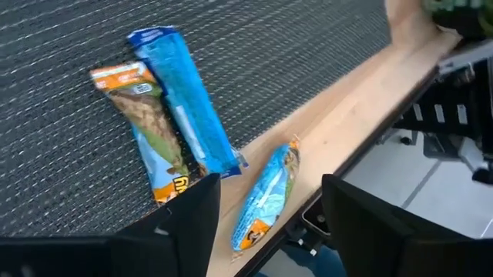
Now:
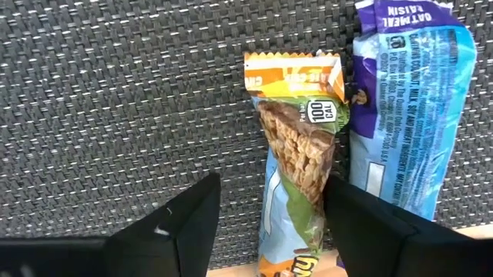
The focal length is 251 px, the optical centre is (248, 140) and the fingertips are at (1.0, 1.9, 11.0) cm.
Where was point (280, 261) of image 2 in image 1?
[165, 185]
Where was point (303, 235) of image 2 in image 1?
[165, 157]
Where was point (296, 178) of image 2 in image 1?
[143, 123]
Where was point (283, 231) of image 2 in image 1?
[154, 160]
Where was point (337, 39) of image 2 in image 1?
[130, 54]
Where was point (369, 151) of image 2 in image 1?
[172, 101]
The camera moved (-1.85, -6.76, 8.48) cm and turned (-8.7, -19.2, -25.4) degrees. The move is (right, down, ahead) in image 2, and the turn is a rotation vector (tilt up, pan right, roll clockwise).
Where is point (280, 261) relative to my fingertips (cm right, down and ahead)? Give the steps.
In image 1: (165, 185)
Lens distortion: small
With the camera's turn undone = (165, 185) rotated by (8.7, 19.2, 25.4) degrees = (248, 126)
Parallax in y = 126 - 261 = -135 px
Pixels from centre = 126 - 140 = -14 px
Depth = (focal length * move down - pixels from centre * move ahead) / parallax = (251 * (-6.76) - (-14) * 8.48) / (-135) = (-1696.76 - (-118.72)) / (-135) = -1578.04 / (-135) = 11.7 cm
Right of the camera = (x - centre x) * depth / focal length = (280 - 248) * 11.7 / 251 = 1.5 cm
Down from the camera = (y - centre y) * depth / focal length = (261 - 140) * 11.7 / 251 = 5.6 cm
Offset = (right, down, depth) - fingertips = (1.5, 5.6, 11.7) - (1.0, 1.9, 11.0) = (0.5, 3.7, 0.7) cm
Would the fingertips close on that exact spot? no
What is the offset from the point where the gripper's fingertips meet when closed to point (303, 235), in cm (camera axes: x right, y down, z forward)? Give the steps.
In image 1: (165, 157)
Lens distortion: small
With the camera's turn undone = (165, 157) rotated by (8.7, 19.2, 25.4) degrees = (258, 102)
Parallax in y = 102 - 235 = -133 px
Pixels from centre = 102 - 140 = -38 px
Depth = (focal length * move down - pixels from centre * move ahead) / parallax = (251 * (-6.76) - (-38) * 8.48) / (-133) = (-1696.76 - (-322.24)) / (-133) = -1374.52 / (-133) = 10.3 cm
Right of the camera = (x - centre x) * depth / focal length = (303 - 248) * 10.3 / 251 = 2.3 cm
Down from the camera = (y - centre y) * depth / focal length = (235 - 140) * 10.3 / 251 = 3.9 cm
Offset = (right, down, depth) - fingertips = (2.3, 3.9, 10.3) - (1.0, 1.9, 11.0) = (1.3, 2.0, -0.7) cm
Would the fingertips close on that exact spot? maybe
